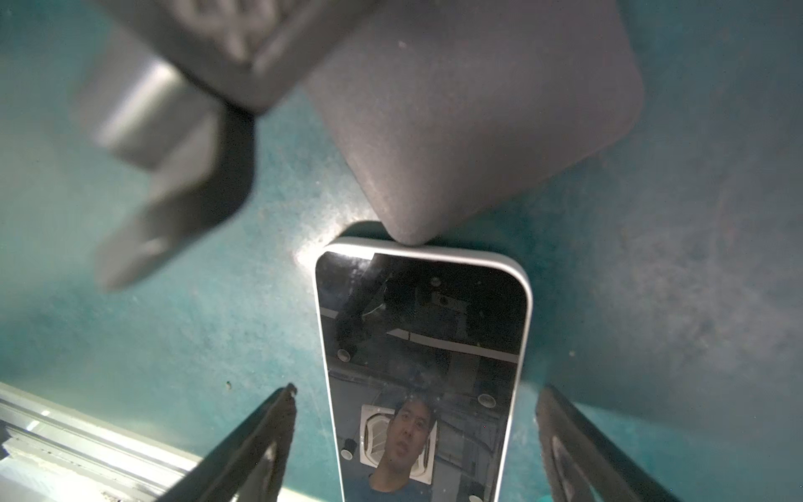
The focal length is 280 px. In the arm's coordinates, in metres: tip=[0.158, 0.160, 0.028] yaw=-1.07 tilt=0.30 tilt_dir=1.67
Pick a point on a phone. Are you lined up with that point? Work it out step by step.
Phone: pixel (425, 314)
Spot straight below the gripper: (421, 377)
Offset right in the picture ≈ 0.001 m
Offset up in the picture ≈ 0.025 m
Picture right, in the arm's axes = (cos(yaw), sin(yaw)) = (cos(-1.07), sin(-1.07)) = (0.480, -0.877)
Picture up, in the arm's axes = (-sin(yaw), cos(yaw)) = (0.877, 0.480)
Move = offset right * picture right + offset up * picture up = 0.001 * (0.480, -0.877) + 0.025 * (0.877, 0.480) = (0.022, 0.011) m
New position = tip + move = (0.158, 0.160) + (0.022, 0.011) = (0.180, 0.171) m
Length of the move = sqrt(0.022^2 + 0.011^2) = 0.025 m
Lined up (within 0.02 m)? 0.025 >= 0.02, so no
